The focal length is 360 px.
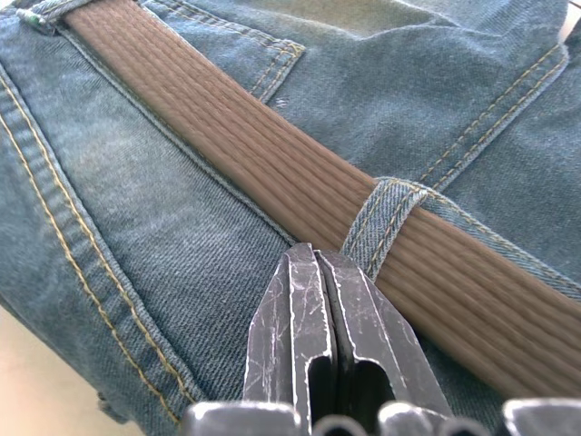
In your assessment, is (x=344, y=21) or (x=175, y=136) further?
(x=344, y=21)

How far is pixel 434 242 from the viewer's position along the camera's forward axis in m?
0.100

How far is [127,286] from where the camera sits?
0.097 metres

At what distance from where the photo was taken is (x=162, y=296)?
9.7 centimetres

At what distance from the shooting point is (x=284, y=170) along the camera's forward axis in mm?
117

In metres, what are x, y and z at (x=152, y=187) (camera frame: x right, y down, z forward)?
(-0.046, -0.009, 0.118)

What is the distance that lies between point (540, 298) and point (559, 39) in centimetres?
10.5

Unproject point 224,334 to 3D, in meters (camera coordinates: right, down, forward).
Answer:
(-0.018, 0.031, 0.094)

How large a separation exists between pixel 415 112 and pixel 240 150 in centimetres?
6.3

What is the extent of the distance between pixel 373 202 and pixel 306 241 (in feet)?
0.077

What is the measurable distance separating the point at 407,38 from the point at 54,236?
0.142 meters

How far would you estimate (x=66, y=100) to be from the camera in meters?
0.137

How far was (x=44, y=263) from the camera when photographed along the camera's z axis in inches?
4.10

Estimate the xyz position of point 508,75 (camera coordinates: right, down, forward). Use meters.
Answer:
(0.078, -0.050, 0.127)

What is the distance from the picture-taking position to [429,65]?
0.132 meters

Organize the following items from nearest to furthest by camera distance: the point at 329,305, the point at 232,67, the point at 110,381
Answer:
the point at 329,305 → the point at 110,381 → the point at 232,67

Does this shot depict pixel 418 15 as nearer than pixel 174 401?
No

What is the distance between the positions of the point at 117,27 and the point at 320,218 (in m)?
0.122

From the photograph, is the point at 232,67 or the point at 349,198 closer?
the point at 349,198

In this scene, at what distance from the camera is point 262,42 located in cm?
15.1

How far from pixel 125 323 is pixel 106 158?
0.199ft

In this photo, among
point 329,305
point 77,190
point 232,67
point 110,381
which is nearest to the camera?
point 329,305

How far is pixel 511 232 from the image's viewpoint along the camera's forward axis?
10.8cm
